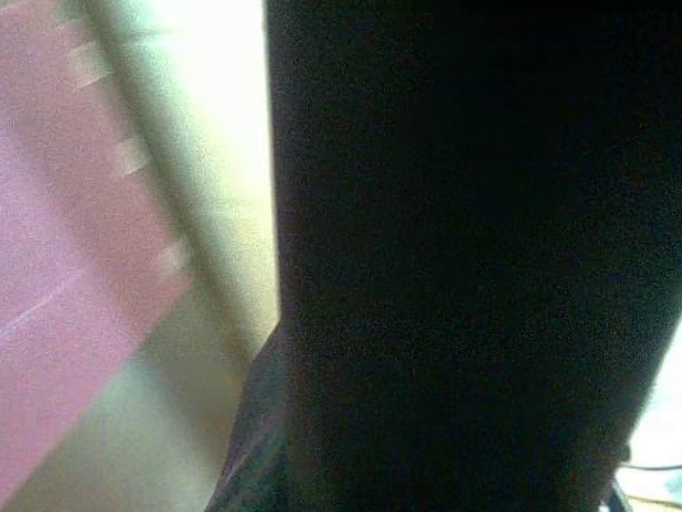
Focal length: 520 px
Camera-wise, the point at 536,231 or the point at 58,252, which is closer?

The point at 536,231.

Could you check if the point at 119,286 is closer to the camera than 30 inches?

Yes.

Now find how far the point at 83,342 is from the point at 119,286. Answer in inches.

Approximately 2.7 inches.

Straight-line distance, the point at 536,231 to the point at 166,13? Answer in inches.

Approximately 24.0 inches.

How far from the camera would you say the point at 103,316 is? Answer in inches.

Approximately 21.2 inches.

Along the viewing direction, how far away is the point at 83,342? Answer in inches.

Approximately 20.5 inches.

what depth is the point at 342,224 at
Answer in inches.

Approximately 2.4 inches.

